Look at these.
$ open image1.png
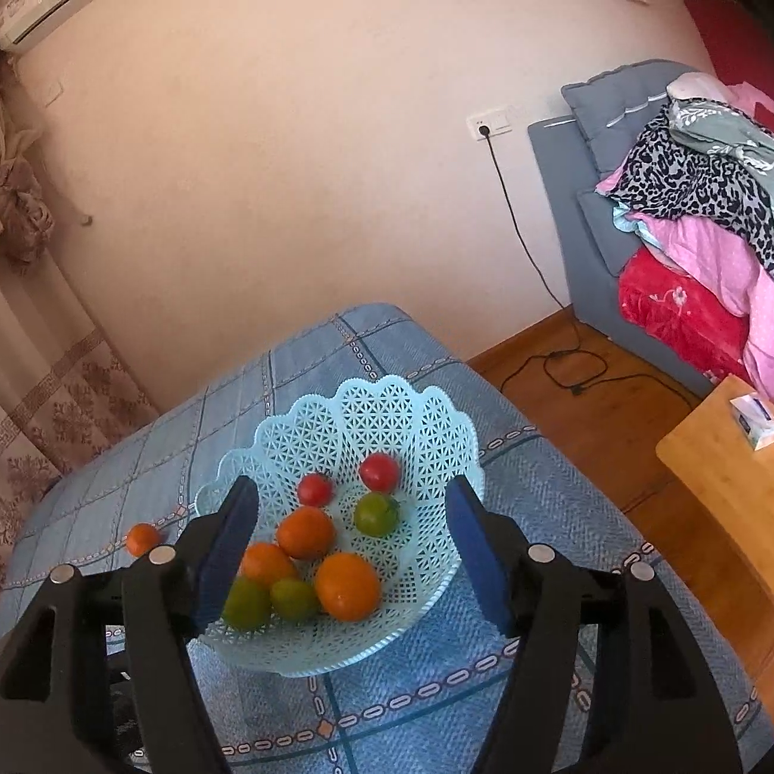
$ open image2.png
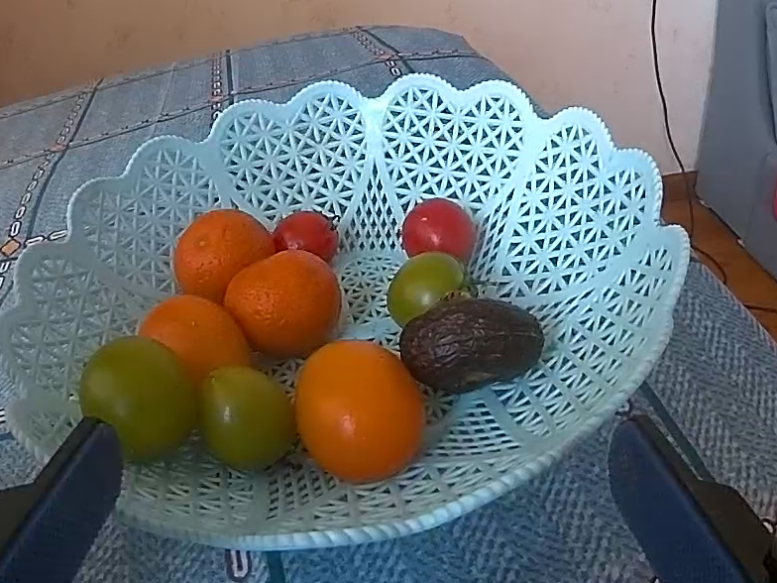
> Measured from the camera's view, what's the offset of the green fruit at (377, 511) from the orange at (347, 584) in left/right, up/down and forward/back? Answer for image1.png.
1.8 cm to the right / 3.1 cm up / 3.6 cm forward.
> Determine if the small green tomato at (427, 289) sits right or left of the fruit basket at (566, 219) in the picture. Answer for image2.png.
Left.
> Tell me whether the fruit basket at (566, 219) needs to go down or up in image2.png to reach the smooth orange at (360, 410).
Down.
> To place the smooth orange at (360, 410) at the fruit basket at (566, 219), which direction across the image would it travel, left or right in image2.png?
Right.
